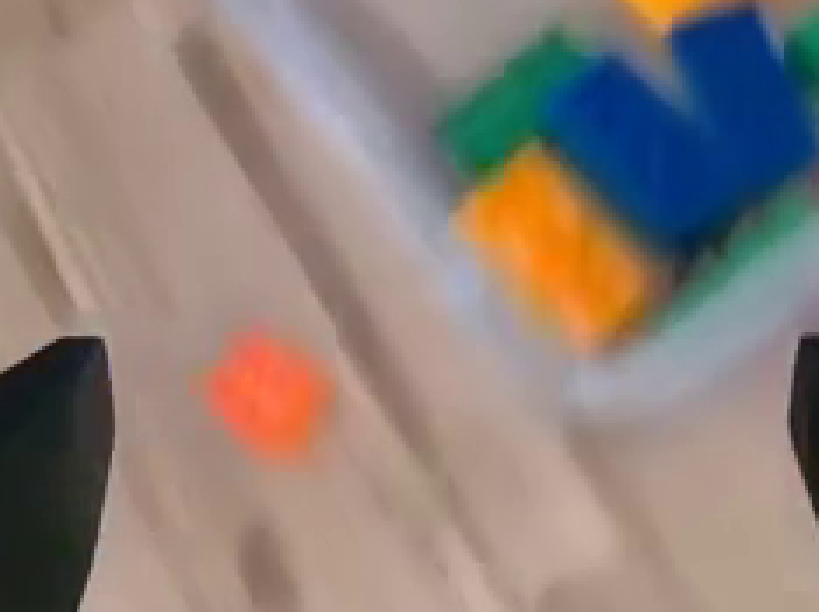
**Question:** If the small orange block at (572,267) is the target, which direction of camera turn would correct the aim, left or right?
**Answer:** Right.

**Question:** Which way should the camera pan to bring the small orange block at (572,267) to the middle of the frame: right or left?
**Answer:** Right.

